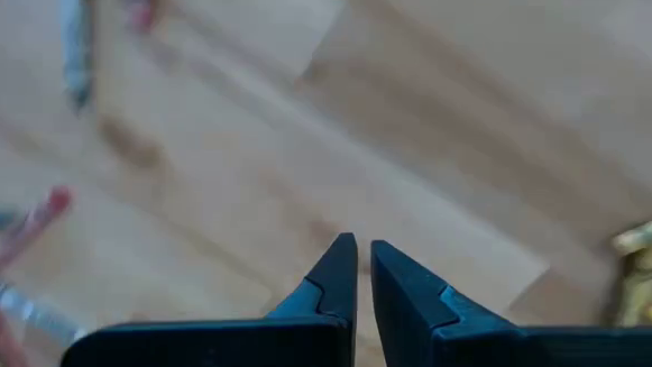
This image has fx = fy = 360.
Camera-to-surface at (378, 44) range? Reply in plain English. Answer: The range from the camera to the surface at (378, 44) is 0.149 m.
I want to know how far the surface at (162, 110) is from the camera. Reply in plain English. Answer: The surface at (162, 110) has a depth from the camera of 0.174 m.
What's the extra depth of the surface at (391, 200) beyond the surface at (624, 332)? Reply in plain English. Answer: The depth of the surface at (391, 200) exceeds that of the surface at (624, 332) by 0.134 m.
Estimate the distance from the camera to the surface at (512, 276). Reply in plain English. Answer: From the viewpoint of this photo, the surface at (512, 276) is 0.173 m away.
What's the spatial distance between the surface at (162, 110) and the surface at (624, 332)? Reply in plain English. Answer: The estimated distance from the surface at (624, 332) to the surface at (162, 110) is 0.182 m.
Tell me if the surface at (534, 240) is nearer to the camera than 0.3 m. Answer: yep
